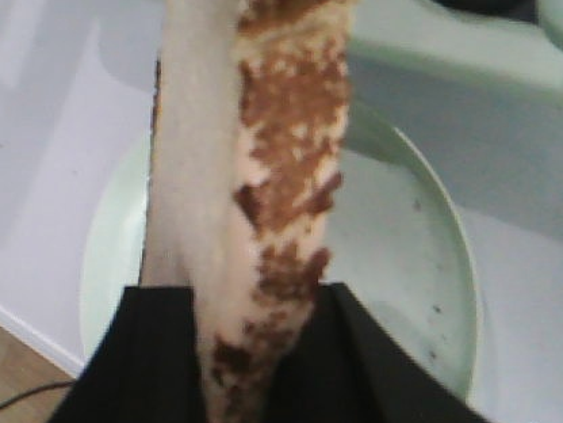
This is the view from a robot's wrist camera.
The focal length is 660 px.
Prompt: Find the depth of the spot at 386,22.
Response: 228 mm

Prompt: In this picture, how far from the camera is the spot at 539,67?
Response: 206 mm

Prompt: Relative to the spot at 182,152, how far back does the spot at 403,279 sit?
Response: 166 mm

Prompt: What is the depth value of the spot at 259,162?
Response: 73 mm

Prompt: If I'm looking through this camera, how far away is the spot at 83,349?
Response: 347 mm

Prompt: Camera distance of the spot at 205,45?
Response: 87 mm

